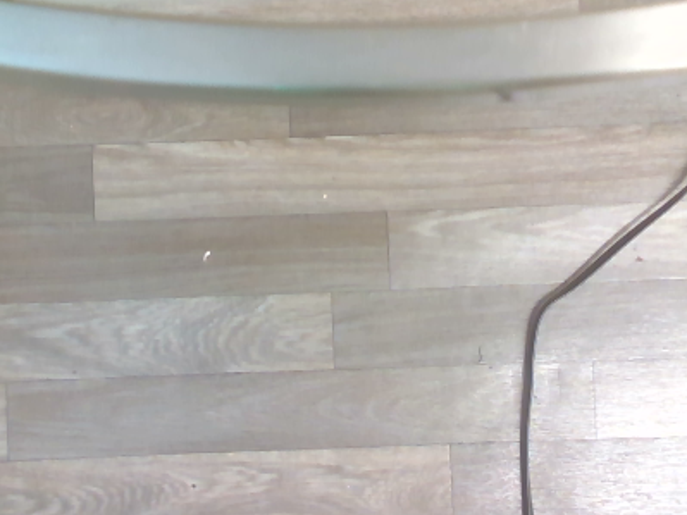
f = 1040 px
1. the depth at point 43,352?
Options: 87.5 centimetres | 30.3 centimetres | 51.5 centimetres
87.5 centimetres
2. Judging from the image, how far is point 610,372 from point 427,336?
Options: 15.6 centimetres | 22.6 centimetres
15.6 centimetres
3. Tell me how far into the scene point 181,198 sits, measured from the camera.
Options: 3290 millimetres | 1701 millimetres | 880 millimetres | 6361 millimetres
880 millimetres
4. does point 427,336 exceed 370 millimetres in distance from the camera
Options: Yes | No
Yes
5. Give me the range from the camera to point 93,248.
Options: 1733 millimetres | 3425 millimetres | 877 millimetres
877 millimetres
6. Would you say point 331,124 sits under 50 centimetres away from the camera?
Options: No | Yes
No
